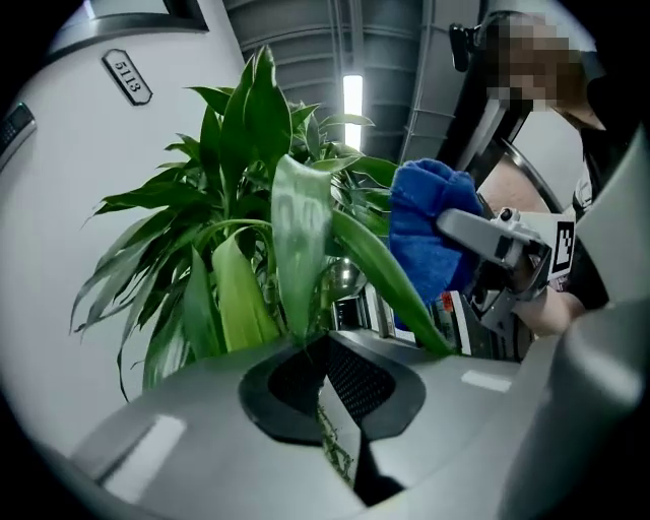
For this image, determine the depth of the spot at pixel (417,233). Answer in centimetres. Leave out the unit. 12.4
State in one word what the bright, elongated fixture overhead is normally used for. Lighting
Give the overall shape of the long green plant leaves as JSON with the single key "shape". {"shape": "long and pointed"}
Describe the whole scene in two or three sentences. A leafy green potted plant fills the middle of the view, beside a white wall with a small number plaque. On the right, a person in dark clothing with a blurred face is next to a gray gripper device holding a blue cloth. Overhead are a dark ribbed ceiling and a bright light.
